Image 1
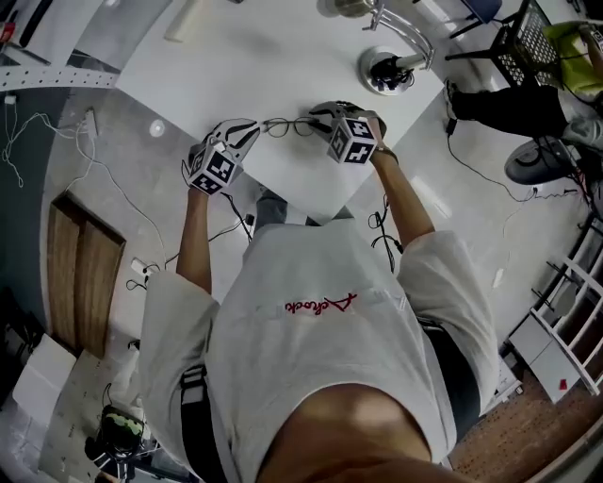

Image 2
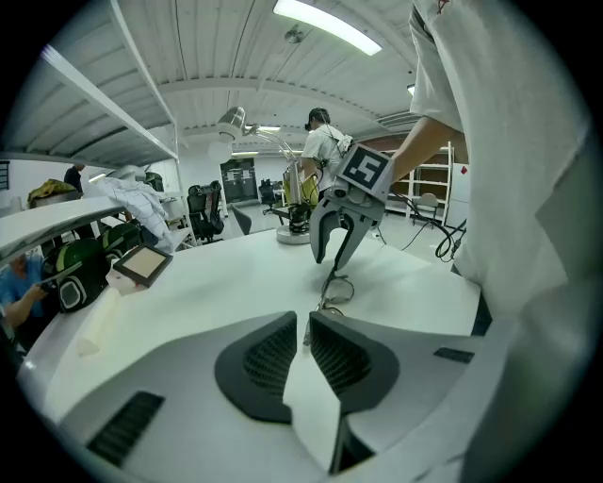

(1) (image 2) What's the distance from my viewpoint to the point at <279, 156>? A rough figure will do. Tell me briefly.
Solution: The camera is 5.0 m from the point at <279, 156>.
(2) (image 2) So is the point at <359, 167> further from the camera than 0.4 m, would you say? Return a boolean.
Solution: false
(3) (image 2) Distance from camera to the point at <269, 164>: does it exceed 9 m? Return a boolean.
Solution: false
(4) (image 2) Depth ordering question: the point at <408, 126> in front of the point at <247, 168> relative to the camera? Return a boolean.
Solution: true
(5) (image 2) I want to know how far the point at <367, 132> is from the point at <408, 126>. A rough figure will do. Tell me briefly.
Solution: I'd say 1.4 m.
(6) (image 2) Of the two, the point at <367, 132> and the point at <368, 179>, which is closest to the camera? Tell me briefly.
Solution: The point at <368, 179> is the nearer one.
